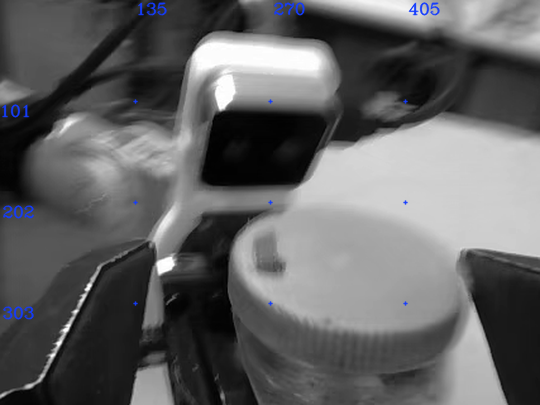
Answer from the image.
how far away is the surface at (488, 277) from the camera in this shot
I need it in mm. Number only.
92
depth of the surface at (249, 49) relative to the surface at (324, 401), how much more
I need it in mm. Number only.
60
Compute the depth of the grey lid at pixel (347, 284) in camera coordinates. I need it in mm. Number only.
97
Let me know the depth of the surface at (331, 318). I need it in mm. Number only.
89
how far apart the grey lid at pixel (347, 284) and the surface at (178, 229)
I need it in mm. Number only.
94
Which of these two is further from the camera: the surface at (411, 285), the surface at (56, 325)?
surface at (411, 285)
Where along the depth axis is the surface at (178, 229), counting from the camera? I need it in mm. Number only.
178
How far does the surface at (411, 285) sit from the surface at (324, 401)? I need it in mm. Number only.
28
